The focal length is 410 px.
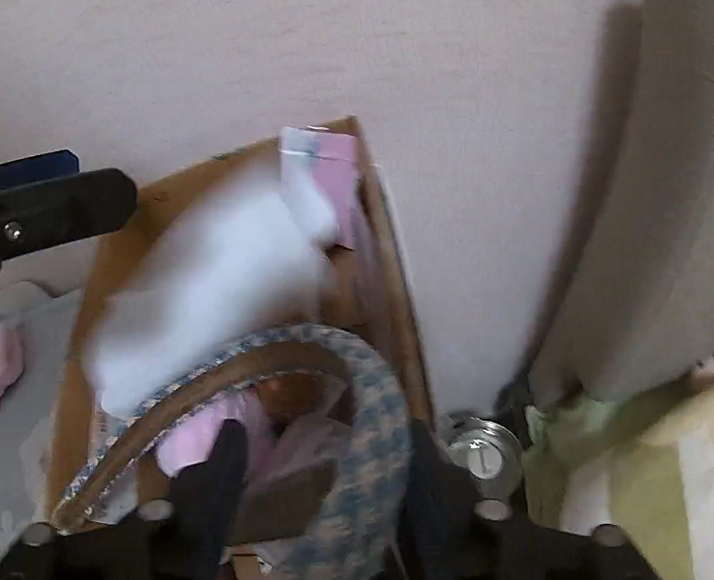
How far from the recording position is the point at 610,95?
0.304 metres

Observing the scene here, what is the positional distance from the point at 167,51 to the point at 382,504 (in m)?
0.278

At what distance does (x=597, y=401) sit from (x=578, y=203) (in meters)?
0.230

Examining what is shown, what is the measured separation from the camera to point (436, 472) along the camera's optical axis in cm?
8.4

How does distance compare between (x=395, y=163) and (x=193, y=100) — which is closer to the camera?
(x=193, y=100)

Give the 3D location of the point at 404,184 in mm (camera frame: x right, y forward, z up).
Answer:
(42, 348, 91)

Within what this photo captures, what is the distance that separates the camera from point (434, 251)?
42.0 centimetres

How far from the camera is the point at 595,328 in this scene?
16.18 inches

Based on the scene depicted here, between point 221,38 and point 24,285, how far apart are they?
34.8 cm

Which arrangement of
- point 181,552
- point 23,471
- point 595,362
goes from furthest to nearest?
point 595,362 → point 23,471 → point 181,552

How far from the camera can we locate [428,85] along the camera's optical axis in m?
0.281

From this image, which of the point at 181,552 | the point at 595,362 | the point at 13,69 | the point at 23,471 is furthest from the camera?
the point at 595,362

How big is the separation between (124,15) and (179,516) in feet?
0.909

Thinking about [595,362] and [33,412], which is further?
[595,362]

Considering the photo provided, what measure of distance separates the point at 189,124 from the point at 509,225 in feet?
1.033

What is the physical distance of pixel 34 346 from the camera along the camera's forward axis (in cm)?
34.1

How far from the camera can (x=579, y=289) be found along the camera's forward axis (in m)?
0.443

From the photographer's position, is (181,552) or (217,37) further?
(217,37)

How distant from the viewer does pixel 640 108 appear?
0.286 meters

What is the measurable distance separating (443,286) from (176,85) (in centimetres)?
34.7

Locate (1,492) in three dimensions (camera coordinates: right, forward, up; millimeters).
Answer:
(-355, 258, -199)

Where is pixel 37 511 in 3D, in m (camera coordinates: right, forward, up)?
(-0.283, 0.245, -0.195)

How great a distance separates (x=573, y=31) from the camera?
0.836 feet
